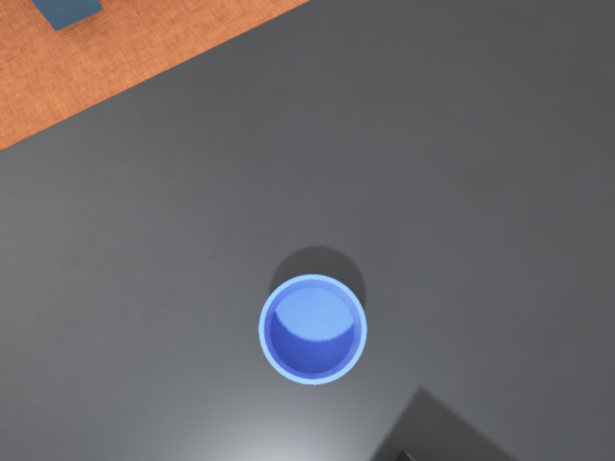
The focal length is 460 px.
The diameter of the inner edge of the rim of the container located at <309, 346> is 63mm.
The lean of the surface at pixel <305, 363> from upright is 90 degrees.
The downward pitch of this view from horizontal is 76 degrees.
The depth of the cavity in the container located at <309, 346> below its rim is 44mm.
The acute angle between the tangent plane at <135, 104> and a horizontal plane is 0 degrees.
